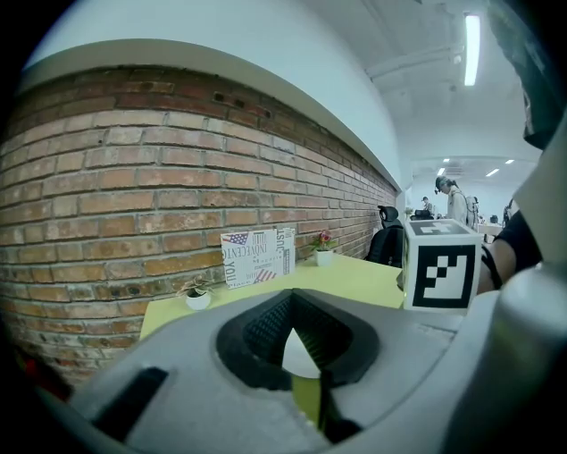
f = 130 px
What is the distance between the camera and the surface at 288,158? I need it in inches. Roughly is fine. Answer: 21 in.
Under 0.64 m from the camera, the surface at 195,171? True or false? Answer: True.
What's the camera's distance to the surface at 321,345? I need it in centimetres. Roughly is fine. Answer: 7 cm.
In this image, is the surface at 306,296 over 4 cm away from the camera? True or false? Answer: True.
